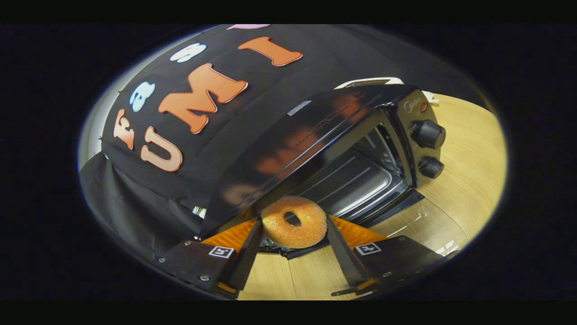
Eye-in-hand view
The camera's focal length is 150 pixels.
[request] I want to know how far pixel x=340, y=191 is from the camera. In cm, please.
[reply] I'd say 21.9 cm.
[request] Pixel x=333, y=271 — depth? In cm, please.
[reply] The depth is 17.8 cm.
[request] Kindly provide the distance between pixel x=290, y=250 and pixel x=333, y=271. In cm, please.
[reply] The distance is about 11.0 cm.
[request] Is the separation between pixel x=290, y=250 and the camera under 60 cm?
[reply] Yes.
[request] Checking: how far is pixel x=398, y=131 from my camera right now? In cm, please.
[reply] I'd estimate 10.1 cm.
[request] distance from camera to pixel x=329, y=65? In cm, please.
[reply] That's 49.5 cm.
